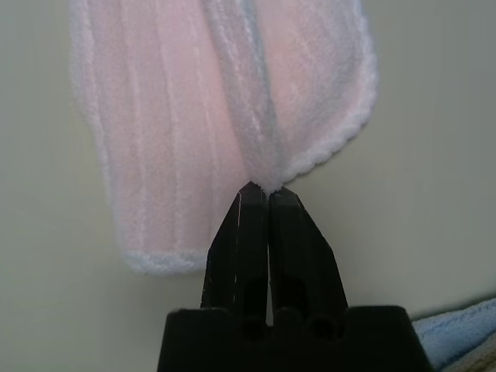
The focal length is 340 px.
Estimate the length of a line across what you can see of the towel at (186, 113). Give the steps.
Actual size ≈ 14.5 cm
Opposite edges: (86, 118), (372, 105)
Apparent size = √((372 − 86)² + (118 − 105)²) = 286 px
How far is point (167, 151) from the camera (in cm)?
14.6
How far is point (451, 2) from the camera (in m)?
0.208
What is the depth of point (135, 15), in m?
0.143
